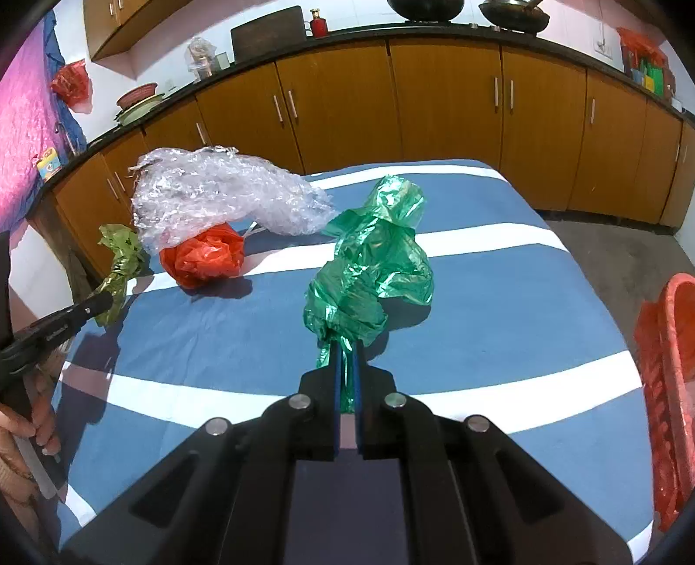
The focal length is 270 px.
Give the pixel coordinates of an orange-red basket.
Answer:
[671,382]

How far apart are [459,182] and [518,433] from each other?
0.249 m

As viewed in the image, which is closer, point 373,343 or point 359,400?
point 359,400

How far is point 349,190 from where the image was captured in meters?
0.289

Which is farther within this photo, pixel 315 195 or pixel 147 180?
pixel 315 195

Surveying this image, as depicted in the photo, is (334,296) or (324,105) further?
(324,105)

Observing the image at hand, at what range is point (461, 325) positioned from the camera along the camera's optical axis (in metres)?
0.149

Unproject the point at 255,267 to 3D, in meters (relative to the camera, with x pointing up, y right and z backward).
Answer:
(0.013, -0.080, -0.224)

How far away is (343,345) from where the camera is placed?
12.2 centimetres

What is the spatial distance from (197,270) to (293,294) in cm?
7.6

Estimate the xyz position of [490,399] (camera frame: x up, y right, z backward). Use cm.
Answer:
(-6.0, 7.4, -11.5)

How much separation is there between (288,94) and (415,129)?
0.463 m

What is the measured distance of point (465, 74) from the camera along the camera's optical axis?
61.2 cm

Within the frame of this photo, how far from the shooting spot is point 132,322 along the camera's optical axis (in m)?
0.207

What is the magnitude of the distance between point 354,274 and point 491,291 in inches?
4.00

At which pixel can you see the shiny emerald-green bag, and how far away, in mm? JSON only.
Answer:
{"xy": [369, 269], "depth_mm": 124}

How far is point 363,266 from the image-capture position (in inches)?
4.88

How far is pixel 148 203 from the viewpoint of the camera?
0.143m

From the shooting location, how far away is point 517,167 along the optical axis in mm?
810
